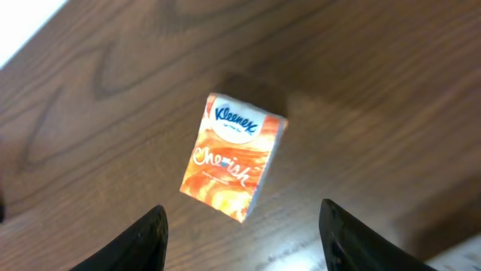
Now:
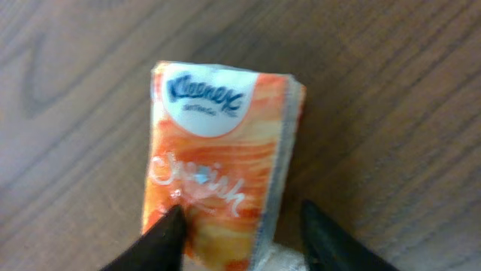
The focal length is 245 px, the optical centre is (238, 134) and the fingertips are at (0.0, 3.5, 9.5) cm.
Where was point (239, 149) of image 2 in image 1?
[249, 151]
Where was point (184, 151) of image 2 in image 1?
[216, 148]
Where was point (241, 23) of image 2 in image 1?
[254, 71]
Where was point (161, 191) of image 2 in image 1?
[197, 167]
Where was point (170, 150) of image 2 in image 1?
[207, 146]
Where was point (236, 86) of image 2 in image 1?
[255, 120]
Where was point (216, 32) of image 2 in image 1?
[238, 72]
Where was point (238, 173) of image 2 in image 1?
[247, 164]
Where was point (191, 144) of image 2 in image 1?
[222, 144]
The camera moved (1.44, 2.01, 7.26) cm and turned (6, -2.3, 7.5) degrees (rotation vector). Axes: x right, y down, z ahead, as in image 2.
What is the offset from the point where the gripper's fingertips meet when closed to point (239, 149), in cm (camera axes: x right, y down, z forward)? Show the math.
Match in image 1: (249, 151)
Lens distortion: small
With the camera's turn undone = (249, 151) rotated by (-6, 2.3, -7.5) degrees = (263, 175)
Shift in y = 175 − 149 = 26 px
Pixels from centre = 175 − 134 = 41 px
Depth = (focal length × move down − pixels from centre × move ahead) / shift = (245 × 2.01 − 41 × 7.26) / 26 = (492.45 − 297.66) / 26 = 194.79 / 26 = 7.5 cm
Right of the camera = (x − centre x) × depth / focal length = (239 − 238) × 7.5 / 245 = 0.0 cm
Down from the camera = (y − centre y) × depth / focal length = (149 − 134) × 7.5 / 245 = 0.5 cm
Offset = (right, down, depth) − fingertips = (0.0, 0.5, 7.5) − (0.0, 3.5, 9.5) = (0.0, -3.0, -2.0) cm
Between the fingers? no
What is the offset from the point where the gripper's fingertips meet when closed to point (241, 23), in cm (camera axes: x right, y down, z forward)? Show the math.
Match in image 1: (254, 71)
Lens distortion: small
With the camera's turn undone = (254, 71) rotated by (-6, 2.3, -7.5) degrees = (257, 95)
Shift in y = 95 − 23 = 72 px
Pixels from centre = 95 − 134 = -39 px
Depth = (focal length × move down − pixels from centre × move ahead) / shift = (245 × 2.01 − (-39) × 7.26) / 72 = (492.45 − (-283.14)) / 72 = 775.59 / 72 = 10.8 cm
Right of the camera = (x − centre x) × depth / focal length = (241 − 238) × 10.8 / 245 = 0.1 cm
Down from the camera = (y − centre y) × depth / focal length = (23 − 134) × 10.8 / 245 = -4.9 cm
Offset = (right, down, depth) − fingertips = (0.1, -4.9, 10.8) − (0.0, 3.5, 9.5) = (0.1, -8.4, 1.3) cm
Between the fingers? no
